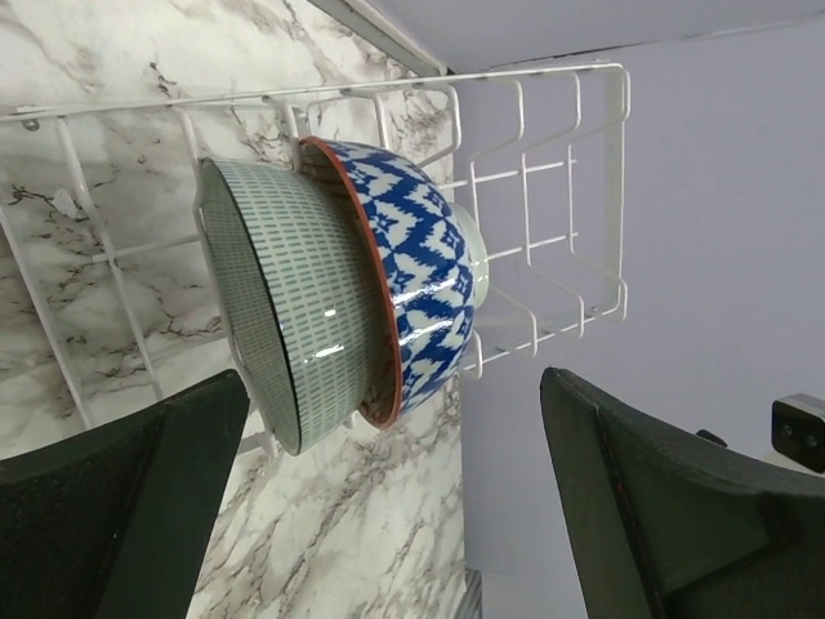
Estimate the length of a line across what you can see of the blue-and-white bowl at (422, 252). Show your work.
Actual span: about 8.9 cm
Edge pixels: (368, 145), (433, 392)
Span in the image = sqrt((433 - 368)^2 + (392 - 145)^2) = 255 px
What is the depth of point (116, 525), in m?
0.09
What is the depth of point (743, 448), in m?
0.62
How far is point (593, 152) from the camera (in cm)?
63.7
